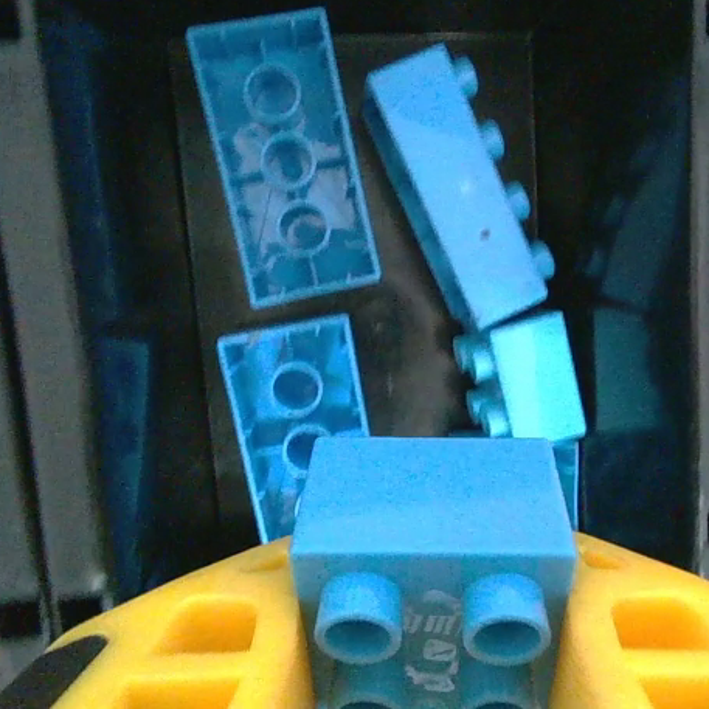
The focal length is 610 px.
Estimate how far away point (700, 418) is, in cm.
10.9
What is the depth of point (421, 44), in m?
0.165
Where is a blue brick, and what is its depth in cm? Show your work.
Location: (266, 72)
Endpoints: (255, 19), (315, 295)
Span in pixels = √((315 − 255)² + (295 − 19)²) = 282 px
Physical span ≈ 6.4 cm
Depth = focal length × physical span / span in pixels = 610 × 6.4 / 282 = 13.8 cm
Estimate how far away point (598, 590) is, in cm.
7.1
